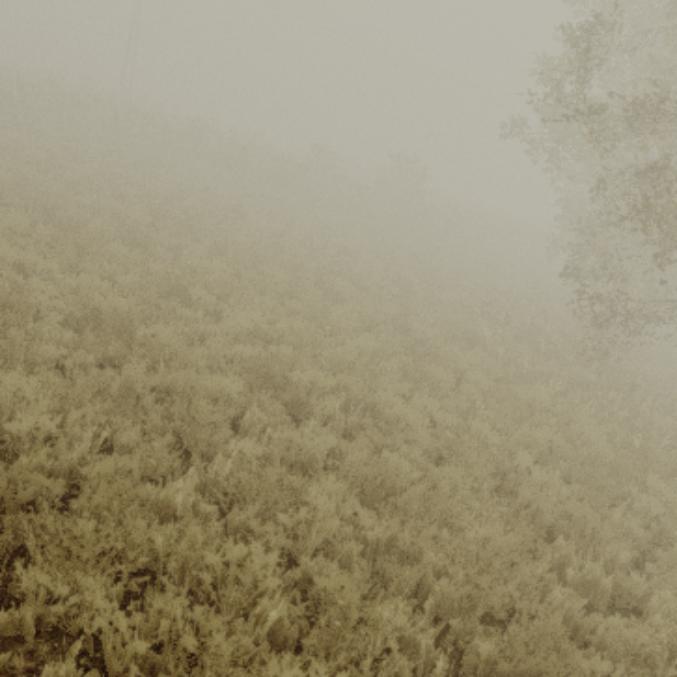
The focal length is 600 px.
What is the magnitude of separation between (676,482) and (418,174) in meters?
29.3

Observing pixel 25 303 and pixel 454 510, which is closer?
pixel 454 510

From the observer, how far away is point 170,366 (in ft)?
24.4

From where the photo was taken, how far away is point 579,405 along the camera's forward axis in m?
10.4

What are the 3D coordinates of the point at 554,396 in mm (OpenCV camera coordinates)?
(4080, 1061, 11055)

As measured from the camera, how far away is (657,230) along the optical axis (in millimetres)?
9989

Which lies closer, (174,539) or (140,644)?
(140,644)

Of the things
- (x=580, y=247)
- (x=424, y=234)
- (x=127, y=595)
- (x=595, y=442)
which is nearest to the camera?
(x=127, y=595)

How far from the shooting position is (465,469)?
7.24 m

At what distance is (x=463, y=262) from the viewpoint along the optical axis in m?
23.0

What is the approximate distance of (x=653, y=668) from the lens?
491 centimetres

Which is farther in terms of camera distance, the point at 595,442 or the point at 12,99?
the point at 12,99

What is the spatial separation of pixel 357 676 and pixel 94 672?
1.68 m

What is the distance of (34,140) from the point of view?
19.4m

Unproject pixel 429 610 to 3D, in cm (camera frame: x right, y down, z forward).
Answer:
(81, 235, 526)

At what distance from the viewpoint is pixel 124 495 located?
196 inches

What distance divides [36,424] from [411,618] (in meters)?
3.93

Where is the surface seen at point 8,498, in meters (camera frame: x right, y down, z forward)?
(-2.44, 1.18, 4.64)

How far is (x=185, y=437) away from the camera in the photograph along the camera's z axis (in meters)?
6.51

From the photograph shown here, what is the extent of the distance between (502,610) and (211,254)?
1013 centimetres

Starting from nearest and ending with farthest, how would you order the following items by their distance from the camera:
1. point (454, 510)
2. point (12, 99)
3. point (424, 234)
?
point (454, 510) < point (12, 99) < point (424, 234)

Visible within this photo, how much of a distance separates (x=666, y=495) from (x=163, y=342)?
7.19 m

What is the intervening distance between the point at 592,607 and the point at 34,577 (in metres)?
5.20
